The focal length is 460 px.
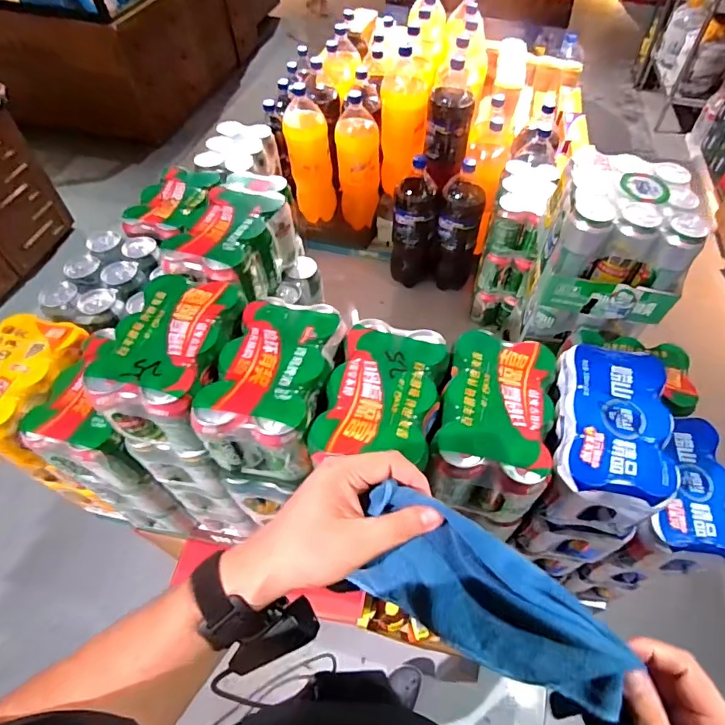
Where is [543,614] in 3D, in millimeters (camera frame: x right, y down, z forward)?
(142, 196, 343)

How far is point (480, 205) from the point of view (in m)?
1.068

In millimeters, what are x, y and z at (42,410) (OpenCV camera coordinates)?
(-424, 65, 676)

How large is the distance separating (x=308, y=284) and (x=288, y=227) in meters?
0.105

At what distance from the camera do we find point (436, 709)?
144.2cm

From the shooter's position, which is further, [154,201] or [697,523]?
[154,201]

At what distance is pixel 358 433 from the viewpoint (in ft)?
1.607

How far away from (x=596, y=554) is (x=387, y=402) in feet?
1.234

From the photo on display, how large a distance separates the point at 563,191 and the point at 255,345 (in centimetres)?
52.3

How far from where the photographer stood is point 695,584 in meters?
1.672

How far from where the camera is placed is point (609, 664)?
1.046 feet

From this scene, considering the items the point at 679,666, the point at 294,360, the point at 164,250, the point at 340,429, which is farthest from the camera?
the point at 164,250

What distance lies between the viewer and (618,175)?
0.690m

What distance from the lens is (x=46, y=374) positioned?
71.7 cm

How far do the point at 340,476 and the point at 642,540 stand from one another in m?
0.433

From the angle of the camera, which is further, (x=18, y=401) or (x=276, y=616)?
(x=18, y=401)

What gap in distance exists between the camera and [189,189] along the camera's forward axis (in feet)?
3.207

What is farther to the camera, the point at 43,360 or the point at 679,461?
the point at 43,360

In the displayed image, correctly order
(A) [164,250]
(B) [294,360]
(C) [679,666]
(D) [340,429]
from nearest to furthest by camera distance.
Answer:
(C) [679,666] → (D) [340,429] → (B) [294,360] → (A) [164,250]

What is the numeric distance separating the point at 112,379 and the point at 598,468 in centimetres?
53.4

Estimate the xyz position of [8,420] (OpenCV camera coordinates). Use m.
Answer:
(-0.464, 0.078, 0.674)

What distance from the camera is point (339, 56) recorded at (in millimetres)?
1355

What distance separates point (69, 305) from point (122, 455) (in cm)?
29.9
